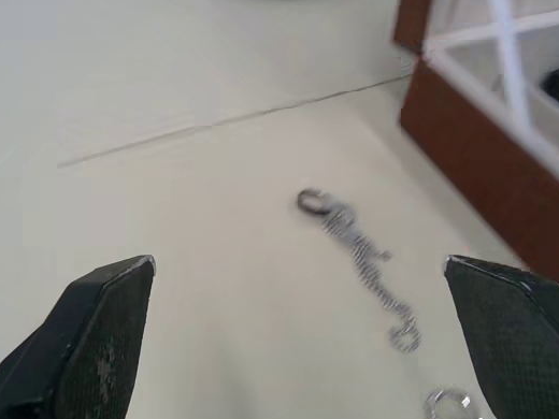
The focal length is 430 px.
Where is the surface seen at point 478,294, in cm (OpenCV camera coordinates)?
(4.1, 1.8, 8.8)

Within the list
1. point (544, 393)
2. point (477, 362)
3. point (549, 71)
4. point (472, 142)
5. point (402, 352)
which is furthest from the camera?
point (549, 71)

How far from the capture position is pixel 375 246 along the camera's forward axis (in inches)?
9.40

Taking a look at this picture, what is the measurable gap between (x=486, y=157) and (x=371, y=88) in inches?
4.85

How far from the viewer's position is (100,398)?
0.07m

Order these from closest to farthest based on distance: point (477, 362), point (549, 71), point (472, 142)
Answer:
point (477, 362) < point (472, 142) < point (549, 71)

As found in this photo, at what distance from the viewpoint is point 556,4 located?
0.32 m

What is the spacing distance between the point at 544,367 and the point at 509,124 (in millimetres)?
194

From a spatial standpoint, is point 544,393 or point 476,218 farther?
point 476,218

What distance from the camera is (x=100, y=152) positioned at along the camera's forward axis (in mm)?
294

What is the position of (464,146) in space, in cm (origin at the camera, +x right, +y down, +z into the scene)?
(10.8, -3.7, 25.4)

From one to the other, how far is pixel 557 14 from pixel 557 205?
0.623 ft

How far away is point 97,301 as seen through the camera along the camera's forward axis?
68 millimetres

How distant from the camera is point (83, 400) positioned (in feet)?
0.20

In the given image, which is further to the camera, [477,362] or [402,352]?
[402,352]

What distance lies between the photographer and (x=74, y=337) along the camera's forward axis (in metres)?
0.06

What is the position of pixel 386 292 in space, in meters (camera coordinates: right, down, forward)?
(0.055, 0.043, 0.219)

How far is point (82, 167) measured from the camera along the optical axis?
0.931 ft

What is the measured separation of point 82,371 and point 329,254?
0.18 metres

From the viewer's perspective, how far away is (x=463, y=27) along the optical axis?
0.977 feet
